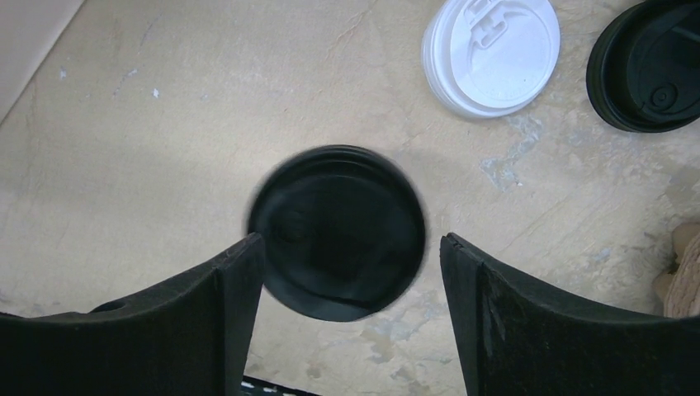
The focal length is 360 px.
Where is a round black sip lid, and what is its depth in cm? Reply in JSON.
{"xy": [336, 218], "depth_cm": 15.8}
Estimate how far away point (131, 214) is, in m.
0.296
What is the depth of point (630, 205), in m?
0.280
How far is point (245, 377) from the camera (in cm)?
33.5
